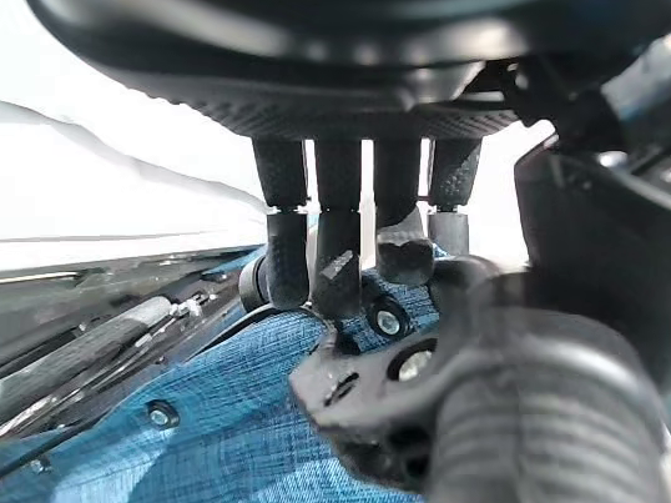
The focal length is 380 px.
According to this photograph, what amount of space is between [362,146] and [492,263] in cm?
5.2

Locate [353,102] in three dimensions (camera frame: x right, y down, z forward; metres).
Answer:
(0.003, -0.026, 0.067)

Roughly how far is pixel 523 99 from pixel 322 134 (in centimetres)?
4.3

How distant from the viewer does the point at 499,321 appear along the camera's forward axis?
6.4cm

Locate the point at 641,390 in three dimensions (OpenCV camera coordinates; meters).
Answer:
(0.052, 0.024, 0.058)

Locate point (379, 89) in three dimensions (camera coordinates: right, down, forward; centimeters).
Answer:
(0.7, -2.6, 6.2)

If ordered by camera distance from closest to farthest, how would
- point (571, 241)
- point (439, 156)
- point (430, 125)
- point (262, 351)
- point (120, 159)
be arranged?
point (571, 241) < point (430, 125) < point (439, 156) < point (262, 351) < point (120, 159)

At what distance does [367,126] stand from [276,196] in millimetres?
48

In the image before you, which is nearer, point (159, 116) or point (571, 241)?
point (571, 241)

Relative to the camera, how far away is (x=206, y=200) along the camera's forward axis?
0.42 metres

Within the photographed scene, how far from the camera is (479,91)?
6.6 cm

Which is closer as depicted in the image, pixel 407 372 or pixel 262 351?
pixel 407 372

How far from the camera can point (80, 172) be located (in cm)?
31.8

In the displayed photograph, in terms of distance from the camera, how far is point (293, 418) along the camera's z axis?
0.17m

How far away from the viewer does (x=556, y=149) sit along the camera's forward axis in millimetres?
58

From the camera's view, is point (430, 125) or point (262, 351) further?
point (262, 351)

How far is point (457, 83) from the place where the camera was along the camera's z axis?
61 mm

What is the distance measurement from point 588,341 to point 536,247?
0.02 metres

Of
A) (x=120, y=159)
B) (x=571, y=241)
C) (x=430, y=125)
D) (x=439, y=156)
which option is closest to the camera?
(x=571, y=241)

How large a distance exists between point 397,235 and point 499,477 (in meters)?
0.07

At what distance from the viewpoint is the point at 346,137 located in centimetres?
9.3

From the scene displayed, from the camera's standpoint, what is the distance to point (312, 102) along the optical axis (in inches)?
2.71
